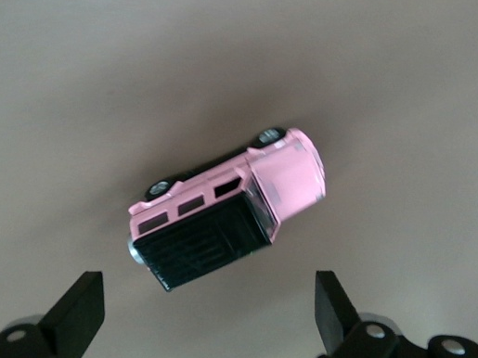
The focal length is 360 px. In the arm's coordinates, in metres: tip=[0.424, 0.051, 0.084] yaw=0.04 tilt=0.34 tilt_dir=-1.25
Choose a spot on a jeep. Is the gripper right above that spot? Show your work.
Jeep: pixel (226, 208)
Where the gripper would land: (206, 222)
Gap right in the picture: about 0.011 m
Gap up in the picture: about 0.008 m
Picture right, in the arm's axes = (cos(yaw), sin(yaw)) = (cos(0.04), sin(0.04)) = (0.999, 0.040)
Picture up, in the arm's axes = (-sin(yaw), cos(yaw)) = (-0.040, 0.999)
Move = gap right * picture right + gap up * picture up = 0.011 * (0.999, 0.040) + 0.008 * (-0.040, 0.999) = (0.011, 0.008) m
New position = tip + move = (0.424, 0.051) + (0.011, 0.008) = (0.435, 0.059) m
Distance to move = sqrt(0.011^2 + 0.008^2) = 0.014 m
Lined up (within 0.02 m)? 0.014 < 0.02, so yes
